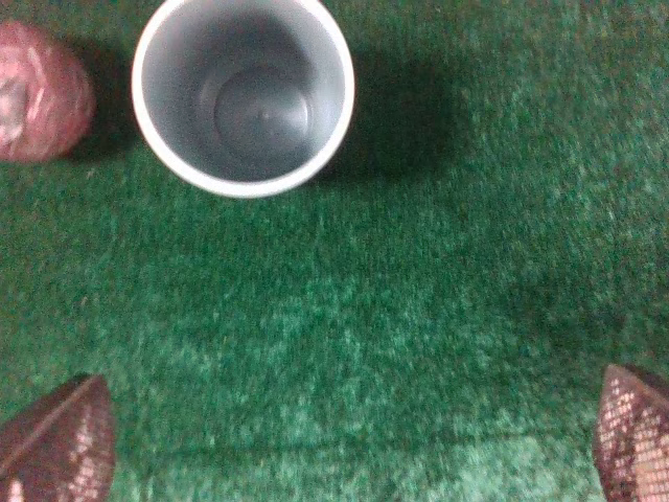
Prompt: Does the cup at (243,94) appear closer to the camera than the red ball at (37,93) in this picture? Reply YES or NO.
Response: NO.

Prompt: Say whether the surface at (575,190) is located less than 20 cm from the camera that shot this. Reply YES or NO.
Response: NO.

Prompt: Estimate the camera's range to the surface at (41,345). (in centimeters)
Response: About 32.4 cm.

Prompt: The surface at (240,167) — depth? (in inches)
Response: About 12.0 in.

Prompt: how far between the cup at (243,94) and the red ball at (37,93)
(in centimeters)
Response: About 9.2 cm.

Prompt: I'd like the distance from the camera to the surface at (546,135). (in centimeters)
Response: About 32.8 cm.

